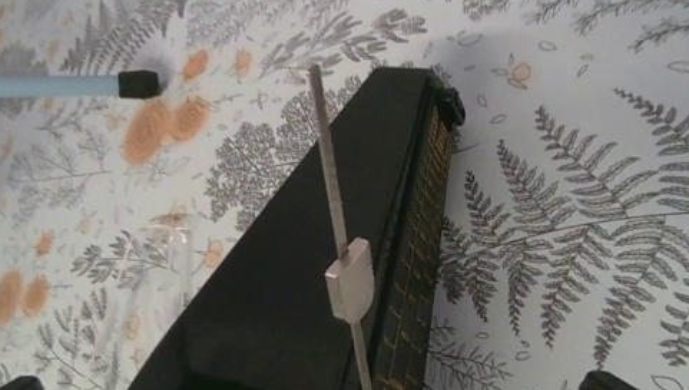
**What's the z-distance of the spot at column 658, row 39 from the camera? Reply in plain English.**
It's about 23.3 cm away.

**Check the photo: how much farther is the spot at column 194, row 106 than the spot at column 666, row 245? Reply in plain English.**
About 17.2 cm.

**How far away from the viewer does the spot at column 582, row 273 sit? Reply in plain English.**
The depth is 22.2 cm.

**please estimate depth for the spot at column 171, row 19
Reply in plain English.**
About 42.8 cm from the camera.

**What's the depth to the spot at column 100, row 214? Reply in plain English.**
40.4 cm or so.

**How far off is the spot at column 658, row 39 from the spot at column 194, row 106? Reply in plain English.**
Approximately 25.8 cm.

